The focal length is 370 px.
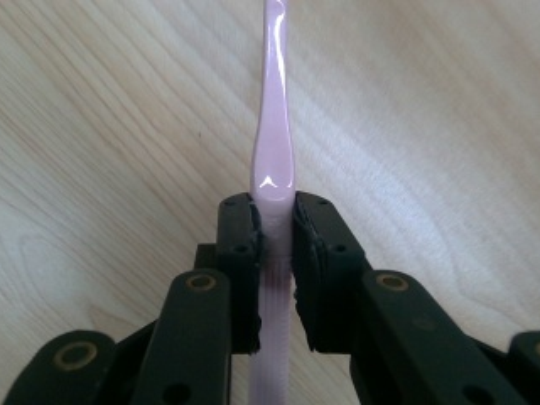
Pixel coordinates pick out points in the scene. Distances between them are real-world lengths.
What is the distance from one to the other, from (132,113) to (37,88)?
44 millimetres

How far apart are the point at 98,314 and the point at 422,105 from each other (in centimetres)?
16.7

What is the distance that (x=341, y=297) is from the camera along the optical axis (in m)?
0.079

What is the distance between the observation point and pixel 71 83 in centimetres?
15.4

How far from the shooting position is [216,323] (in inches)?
2.37

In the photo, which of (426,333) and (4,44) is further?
(4,44)

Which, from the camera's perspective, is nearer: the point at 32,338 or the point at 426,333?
the point at 426,333

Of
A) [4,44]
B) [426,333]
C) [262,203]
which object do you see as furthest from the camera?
[4,44]

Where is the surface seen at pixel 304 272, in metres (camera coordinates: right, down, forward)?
(0.008, 0.017, 0.088)

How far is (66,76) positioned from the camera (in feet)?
0.503

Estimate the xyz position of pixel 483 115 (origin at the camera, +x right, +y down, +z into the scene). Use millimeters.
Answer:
(89, -37, 161)

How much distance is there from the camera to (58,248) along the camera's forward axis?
0.506ft

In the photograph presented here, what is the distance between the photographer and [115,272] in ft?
0.510

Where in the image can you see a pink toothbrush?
(272, 152)

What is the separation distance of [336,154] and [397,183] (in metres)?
0.028

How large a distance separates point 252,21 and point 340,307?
5.05 inches

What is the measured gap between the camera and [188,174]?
0.156 metres

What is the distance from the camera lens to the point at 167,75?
0.155 meters
